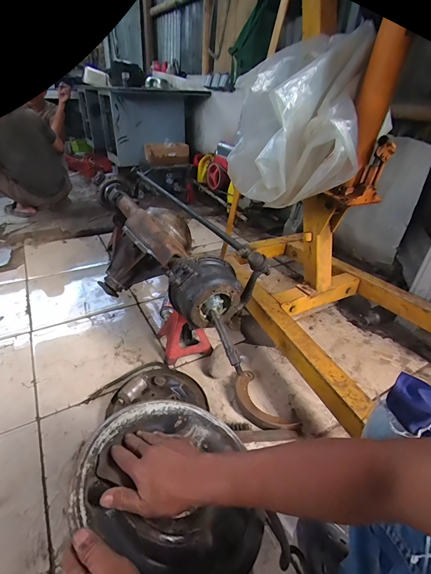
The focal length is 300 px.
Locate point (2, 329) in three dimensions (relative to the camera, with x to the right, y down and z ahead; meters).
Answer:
(-0.795, 0.159, 1.120)

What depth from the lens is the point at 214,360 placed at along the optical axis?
97.9 cm

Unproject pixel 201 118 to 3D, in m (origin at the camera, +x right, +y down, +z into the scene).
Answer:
(-0.115, -1.368, 2.432)

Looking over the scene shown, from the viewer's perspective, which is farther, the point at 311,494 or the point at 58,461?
the point at 58,461

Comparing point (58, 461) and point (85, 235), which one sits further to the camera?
point (85, 235)

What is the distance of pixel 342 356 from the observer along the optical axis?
1.084m

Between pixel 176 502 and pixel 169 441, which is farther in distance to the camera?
pixel 169 441

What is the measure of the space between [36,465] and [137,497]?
0.520 metres

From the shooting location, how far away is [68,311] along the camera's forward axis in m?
1.232

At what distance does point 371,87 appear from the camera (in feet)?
2.368

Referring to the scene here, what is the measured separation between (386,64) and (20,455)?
49.04 inches

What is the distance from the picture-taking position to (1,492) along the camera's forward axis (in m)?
0.671

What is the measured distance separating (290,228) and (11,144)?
64.06 inches

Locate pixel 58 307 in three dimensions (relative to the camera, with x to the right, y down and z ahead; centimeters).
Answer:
(-65.1, 8.4, 124.7)

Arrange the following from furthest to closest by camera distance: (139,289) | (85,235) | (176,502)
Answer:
(85,235), (139,289), (176,502)

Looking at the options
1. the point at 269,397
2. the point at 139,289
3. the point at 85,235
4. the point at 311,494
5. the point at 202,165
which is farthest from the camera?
the point at 202,165

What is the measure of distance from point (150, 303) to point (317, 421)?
80.2 cm

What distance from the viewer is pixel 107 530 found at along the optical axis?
0.368 metres

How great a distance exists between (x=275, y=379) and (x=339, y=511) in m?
0.681

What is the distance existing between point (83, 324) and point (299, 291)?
2.765 feet

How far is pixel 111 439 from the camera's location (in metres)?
0.468

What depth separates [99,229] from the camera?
184.8 centimetres

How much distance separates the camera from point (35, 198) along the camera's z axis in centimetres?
189.3
